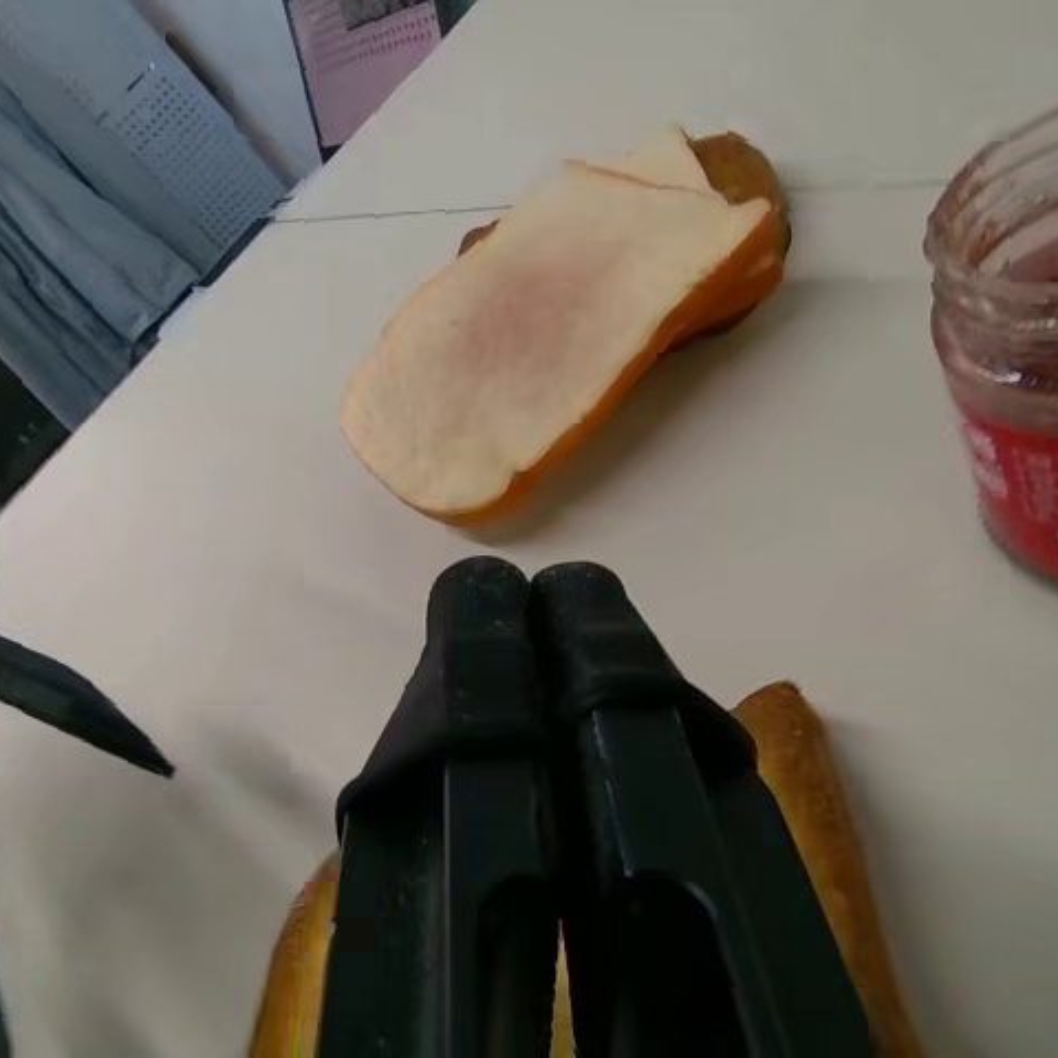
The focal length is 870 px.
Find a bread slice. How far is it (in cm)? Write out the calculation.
Location: (516, 351)
Endpoints: (382, 479), (682, 189)
Apparent size = √((682 − 382)² + (479 − 189)²) = 417 px
Actual size ≈ 13.8 cm
Distance from the camera = focal length × actual size / apparent size = 870 × 13.8 / 417 = 28.8 cm
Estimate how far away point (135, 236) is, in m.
1.383
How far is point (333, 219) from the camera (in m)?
0.600
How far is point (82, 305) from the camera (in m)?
1.381
